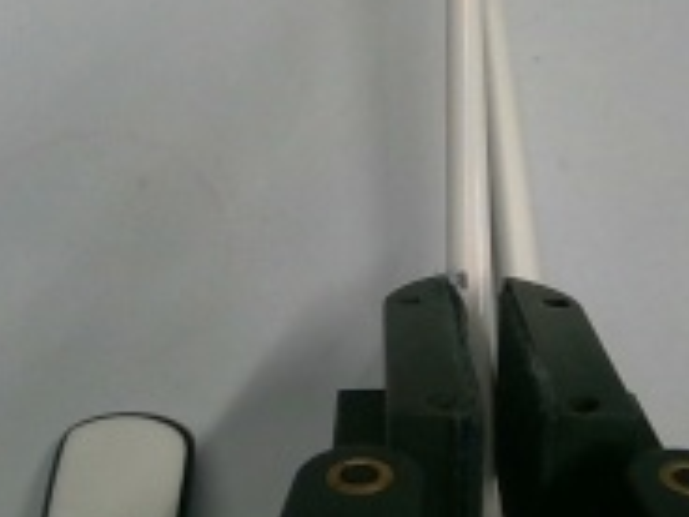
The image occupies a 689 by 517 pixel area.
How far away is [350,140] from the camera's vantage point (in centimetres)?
13.7

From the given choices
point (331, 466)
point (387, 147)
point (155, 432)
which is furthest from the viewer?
point (387, 147)

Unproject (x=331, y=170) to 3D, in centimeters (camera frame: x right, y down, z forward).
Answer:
(-0.2, -1.4, 13.5)

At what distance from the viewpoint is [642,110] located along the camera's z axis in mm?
146

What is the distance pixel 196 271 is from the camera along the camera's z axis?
12.6cm

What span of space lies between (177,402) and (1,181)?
0.144 feet

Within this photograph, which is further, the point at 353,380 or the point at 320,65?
the point at 320,65

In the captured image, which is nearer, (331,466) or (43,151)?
(331,466)

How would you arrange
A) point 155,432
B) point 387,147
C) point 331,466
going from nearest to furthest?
point 331,466 → point 155,432 → point 387,147

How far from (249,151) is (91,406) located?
0.047 meters

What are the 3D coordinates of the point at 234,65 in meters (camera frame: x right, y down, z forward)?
(-0.018, -0.032, 0.140)

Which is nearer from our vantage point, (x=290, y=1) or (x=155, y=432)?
(x=155, y=432)

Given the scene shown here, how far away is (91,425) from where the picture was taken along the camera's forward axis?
11.3 centimetres

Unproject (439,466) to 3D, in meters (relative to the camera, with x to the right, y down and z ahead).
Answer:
(0.009, 0.020, 0.078)

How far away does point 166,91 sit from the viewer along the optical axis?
13.7cm

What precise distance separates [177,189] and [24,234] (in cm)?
2.3

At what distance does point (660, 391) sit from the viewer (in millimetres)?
126

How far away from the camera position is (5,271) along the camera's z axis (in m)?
0.123

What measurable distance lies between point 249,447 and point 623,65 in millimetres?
97

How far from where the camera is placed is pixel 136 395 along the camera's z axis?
0.118 m

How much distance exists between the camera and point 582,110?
5.71 inches

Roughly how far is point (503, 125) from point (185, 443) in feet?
0.246

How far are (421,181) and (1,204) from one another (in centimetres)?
6.5
